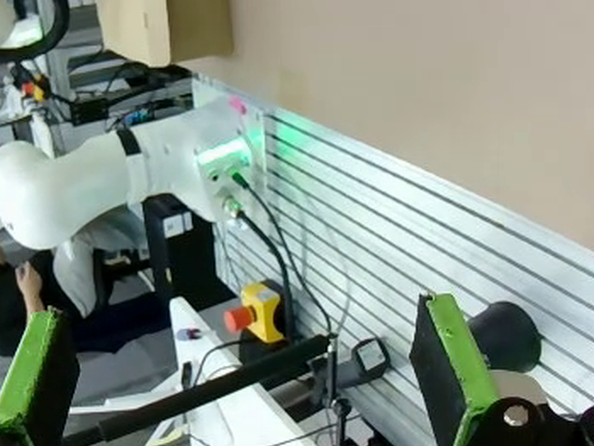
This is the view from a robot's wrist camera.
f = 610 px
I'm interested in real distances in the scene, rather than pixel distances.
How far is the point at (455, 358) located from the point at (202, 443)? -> 4.2 feet
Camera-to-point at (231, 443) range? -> 3.7 feet
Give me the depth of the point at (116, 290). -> 10.9 feet
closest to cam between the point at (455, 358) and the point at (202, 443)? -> The point at (455, 358)
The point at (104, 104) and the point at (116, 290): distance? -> 4.1 feet
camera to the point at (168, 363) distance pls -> 12.3 feet
